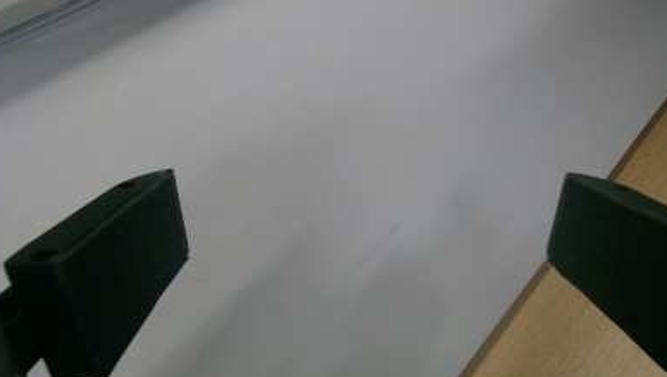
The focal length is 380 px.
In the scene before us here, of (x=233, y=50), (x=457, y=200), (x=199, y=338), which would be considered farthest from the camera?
(x=233, y=50)

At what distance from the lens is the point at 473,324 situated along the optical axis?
11.7 centimetres

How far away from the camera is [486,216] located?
137mm

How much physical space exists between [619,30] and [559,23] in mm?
30

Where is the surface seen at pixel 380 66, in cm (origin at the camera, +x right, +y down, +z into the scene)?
(2.2, -5.8, 17.9)

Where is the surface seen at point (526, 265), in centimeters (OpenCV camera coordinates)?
(6.7, 2.7, 12.7)

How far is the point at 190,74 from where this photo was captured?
0.177 m

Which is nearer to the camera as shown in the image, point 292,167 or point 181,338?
point 181,338

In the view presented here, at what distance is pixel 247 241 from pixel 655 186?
0.177 metres

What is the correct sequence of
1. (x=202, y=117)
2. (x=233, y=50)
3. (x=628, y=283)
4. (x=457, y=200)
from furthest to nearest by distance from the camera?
(x=233, y=50) > (x=202, y=117) > (x=457, y=200) > (x=628, y=283)

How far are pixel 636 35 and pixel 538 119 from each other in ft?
0.284

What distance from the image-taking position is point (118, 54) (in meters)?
0.185

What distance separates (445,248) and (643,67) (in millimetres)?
143

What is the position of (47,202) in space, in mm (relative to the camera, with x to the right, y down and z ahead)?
(-108, 5, 143)

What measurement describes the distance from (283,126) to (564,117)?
4.81 inches

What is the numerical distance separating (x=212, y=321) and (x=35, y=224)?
0.079 meters

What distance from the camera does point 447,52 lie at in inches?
7.21

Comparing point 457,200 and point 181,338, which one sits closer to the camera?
point 181,338

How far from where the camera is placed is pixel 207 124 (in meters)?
0.162

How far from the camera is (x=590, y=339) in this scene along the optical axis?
130 mm

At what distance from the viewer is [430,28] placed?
0.193m

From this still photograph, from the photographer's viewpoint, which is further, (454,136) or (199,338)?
(454,136)

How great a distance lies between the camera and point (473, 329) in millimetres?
116
